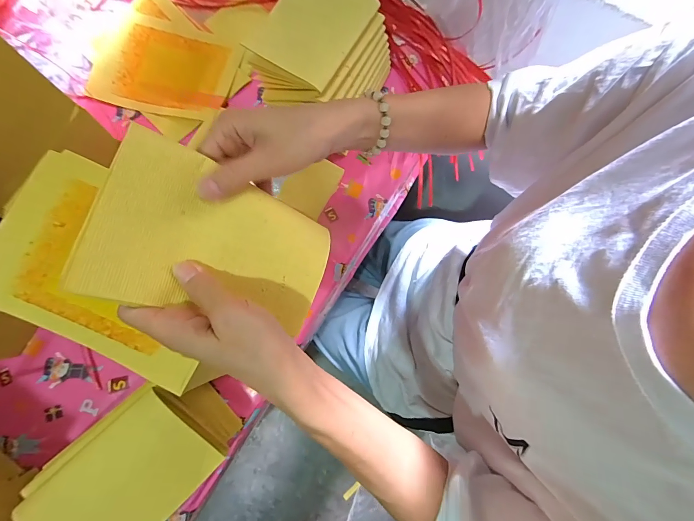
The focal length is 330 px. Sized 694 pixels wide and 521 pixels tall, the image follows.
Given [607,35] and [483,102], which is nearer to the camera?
[483,102]

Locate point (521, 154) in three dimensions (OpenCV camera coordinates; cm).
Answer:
(17.7, -10.7, 33.0)

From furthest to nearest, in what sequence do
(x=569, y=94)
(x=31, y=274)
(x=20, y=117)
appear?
(x=20, y=117) → (x=31, y=274) → (x=569, y=94)

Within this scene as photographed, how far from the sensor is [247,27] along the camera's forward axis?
526 millimetres

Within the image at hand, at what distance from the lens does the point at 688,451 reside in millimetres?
144

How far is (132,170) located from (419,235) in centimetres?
51.1

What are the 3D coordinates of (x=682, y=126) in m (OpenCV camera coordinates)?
(0.195, -0.078, 0.188)

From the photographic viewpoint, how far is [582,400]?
7.44 inches

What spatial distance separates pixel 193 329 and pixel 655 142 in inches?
12.27

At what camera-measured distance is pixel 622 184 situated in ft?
0.708

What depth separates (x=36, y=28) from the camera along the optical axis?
48.9 cm

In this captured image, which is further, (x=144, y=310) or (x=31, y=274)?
(x=31, y=274)

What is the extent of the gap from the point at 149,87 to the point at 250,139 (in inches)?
16.44

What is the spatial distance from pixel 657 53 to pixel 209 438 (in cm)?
50.9

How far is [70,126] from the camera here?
400mm

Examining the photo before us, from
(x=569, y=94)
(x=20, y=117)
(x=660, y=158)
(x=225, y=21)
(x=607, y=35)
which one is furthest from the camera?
(x=225, y=21)

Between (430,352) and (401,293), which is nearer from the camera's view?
(430,352)

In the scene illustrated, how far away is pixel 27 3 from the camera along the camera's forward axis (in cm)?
48.2

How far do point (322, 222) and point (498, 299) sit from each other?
28.0 cm

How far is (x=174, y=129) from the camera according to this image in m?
0.507

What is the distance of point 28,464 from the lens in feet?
1.393

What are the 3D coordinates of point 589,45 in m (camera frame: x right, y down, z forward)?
(0.343, -0.303, 0.459)

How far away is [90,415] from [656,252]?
23.96 inches
